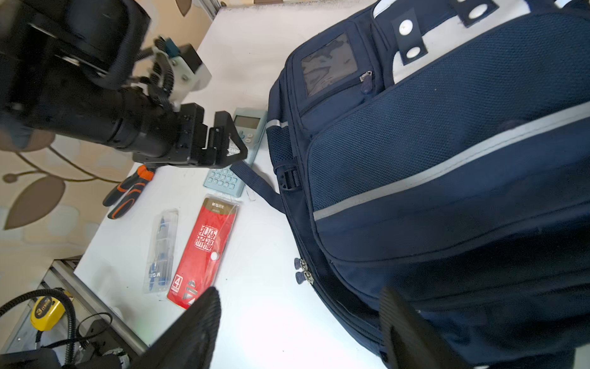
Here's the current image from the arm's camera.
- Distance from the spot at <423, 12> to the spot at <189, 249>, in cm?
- About 45.6 centimetres
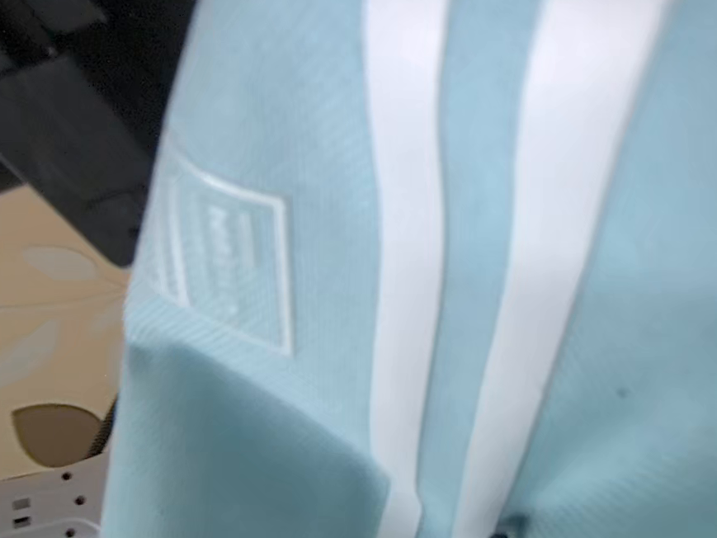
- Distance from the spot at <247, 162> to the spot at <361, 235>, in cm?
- About 1.5 centimetres
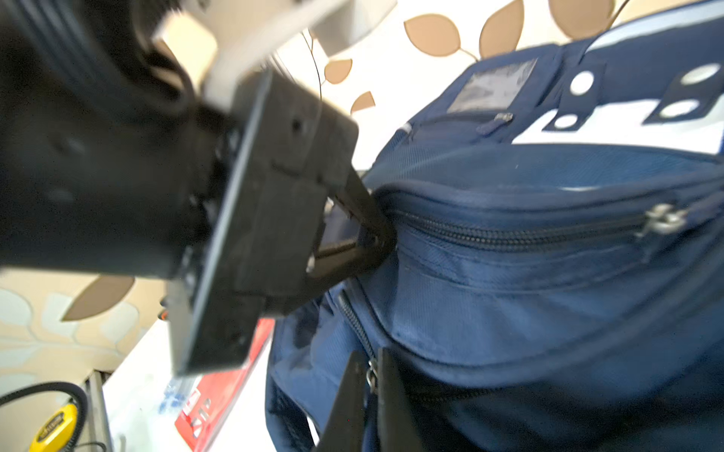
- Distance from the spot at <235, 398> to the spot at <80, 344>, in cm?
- About 43.3 centimetres
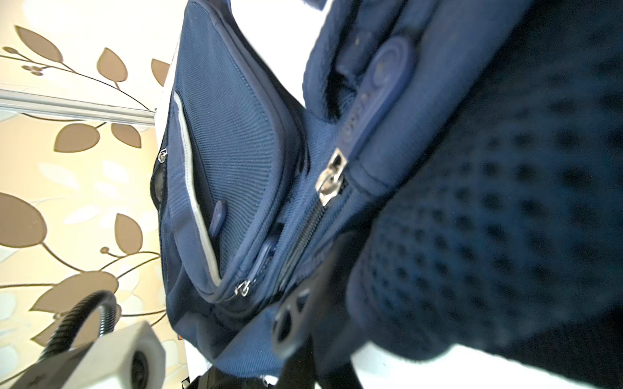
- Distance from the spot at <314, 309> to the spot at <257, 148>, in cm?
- About 7.2 centimetres
